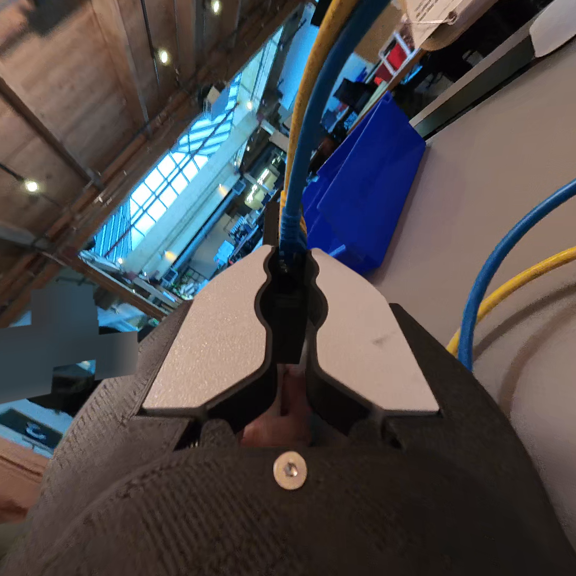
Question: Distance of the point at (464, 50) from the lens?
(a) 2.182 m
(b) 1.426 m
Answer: b

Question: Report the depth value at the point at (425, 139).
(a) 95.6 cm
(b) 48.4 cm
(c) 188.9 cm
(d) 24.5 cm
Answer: b

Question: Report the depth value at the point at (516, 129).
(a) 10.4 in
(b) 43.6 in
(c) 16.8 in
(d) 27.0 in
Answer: a

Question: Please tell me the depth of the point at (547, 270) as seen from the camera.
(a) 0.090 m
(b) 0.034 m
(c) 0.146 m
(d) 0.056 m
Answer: c

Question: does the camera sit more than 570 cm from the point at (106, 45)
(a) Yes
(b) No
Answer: b

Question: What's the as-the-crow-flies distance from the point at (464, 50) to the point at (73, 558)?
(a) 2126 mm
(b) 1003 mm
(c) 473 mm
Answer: a

